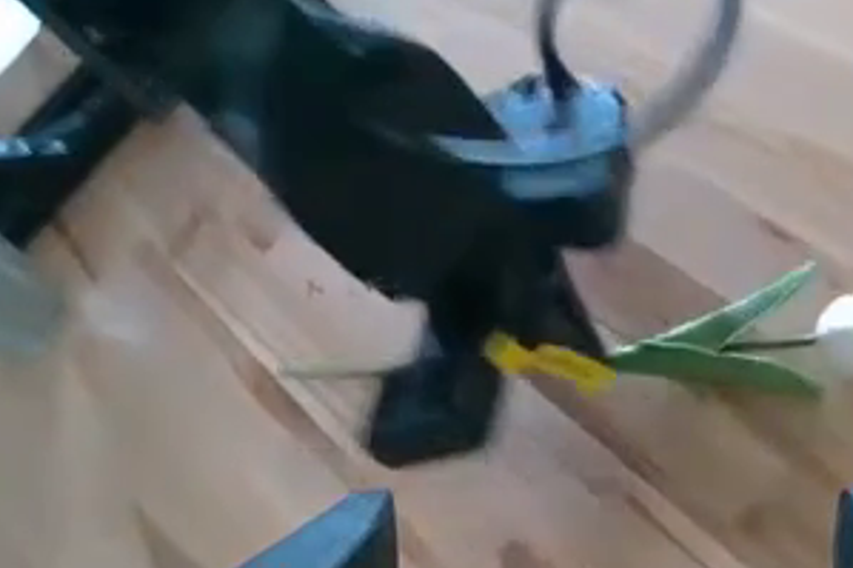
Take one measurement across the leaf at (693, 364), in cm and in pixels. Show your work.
Real size ~ 9.0 cm
Endpoints: (615, 353), (818, 383)
Size in the image = sqrt((818 - 615)**2 + (383 - 353)**2) = 205 px
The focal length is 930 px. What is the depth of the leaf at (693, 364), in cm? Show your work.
Depth = focal length * real size / size in the image = 930 * 9.0 / 205 = 40.8 cm
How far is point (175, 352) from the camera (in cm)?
54.6
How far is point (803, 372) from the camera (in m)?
0.403
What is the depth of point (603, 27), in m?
0.519
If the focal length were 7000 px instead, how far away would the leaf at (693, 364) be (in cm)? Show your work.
Depth = focal length * real size / size in the image = 7000 * 9.0 / 205 = 307.3 cm
